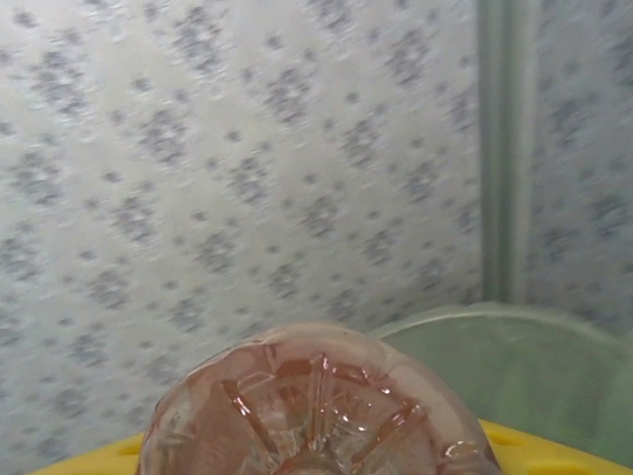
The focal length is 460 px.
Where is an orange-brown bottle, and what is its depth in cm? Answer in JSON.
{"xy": [310, 441], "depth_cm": 6.7}
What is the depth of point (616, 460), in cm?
32.4
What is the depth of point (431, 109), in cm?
45.0
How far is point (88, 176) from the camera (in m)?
0.40
